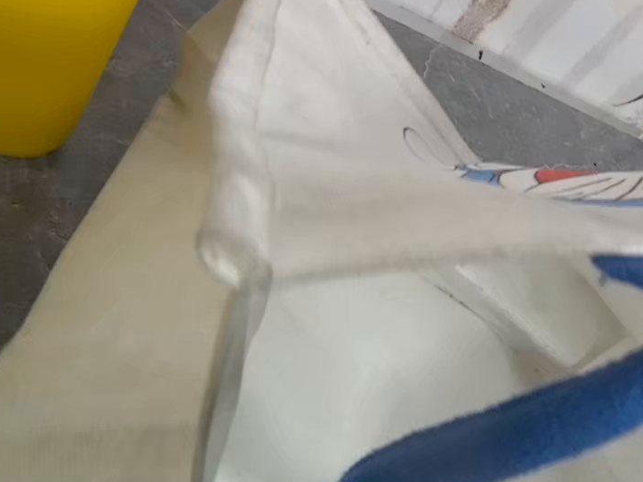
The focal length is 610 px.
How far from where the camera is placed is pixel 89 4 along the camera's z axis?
0.217 metres

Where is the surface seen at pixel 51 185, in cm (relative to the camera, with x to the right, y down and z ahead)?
(-10.9, -2.1, 27.7)

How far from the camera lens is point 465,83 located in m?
0.478

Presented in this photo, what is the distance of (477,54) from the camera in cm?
56.2

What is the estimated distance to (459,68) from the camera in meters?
0.479

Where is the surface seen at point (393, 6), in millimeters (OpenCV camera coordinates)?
(62, -175, 488)

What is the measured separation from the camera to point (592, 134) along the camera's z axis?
58.8 cm

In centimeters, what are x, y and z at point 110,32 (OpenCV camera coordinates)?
(-7.1, -6.8, 23.1)

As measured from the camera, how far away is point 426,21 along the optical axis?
0.524 meters

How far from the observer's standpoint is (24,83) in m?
0.242

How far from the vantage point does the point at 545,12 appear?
1.837 feet

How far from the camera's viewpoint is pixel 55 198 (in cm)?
27.6
